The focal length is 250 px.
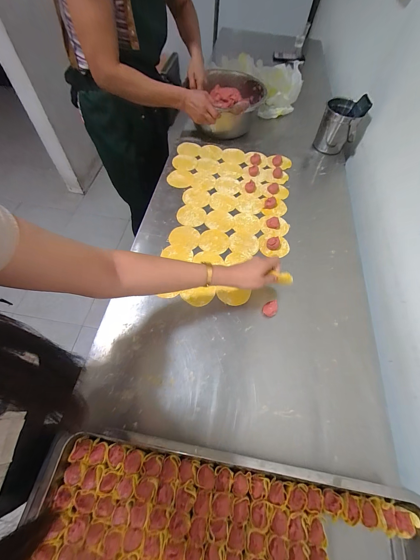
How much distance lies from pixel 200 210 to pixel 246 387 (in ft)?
1.60

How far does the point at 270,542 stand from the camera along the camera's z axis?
0.35m

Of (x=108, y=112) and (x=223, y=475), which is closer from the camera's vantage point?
(x=223, y=475)

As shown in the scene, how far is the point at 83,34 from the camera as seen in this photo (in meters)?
0.67

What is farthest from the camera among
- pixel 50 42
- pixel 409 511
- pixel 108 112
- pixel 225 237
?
pixel 50 42

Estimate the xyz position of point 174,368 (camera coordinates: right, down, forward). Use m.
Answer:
(-0.073, 0.180, 0.501)

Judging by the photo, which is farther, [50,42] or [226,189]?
[50,42]

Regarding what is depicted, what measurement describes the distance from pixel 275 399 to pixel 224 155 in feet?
2.49

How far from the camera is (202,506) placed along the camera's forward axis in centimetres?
37.4

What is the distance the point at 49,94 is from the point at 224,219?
1.38m

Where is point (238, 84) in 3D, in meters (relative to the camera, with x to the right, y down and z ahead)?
(0.105, -0.715, 0.911)

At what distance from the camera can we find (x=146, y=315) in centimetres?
55.5

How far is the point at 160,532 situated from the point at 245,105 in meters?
1.02

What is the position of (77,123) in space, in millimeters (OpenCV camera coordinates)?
(-771, -909, 1439)

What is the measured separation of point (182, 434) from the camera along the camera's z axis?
0.44 m

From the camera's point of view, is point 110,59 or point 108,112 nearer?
point 110,59

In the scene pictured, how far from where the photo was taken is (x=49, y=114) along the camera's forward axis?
4.661ft

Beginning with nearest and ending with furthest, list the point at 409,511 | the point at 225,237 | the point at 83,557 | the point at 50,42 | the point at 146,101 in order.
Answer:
1. the point at 83,557
2. the point at 409,511
3. the point at 225,237
4. the point at 146,101
5. the point at 50,42

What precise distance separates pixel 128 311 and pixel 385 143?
964 millimetres

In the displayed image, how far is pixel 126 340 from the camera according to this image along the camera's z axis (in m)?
0.52

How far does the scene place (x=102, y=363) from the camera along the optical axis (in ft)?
1.62

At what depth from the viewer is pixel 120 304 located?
56.0 cm
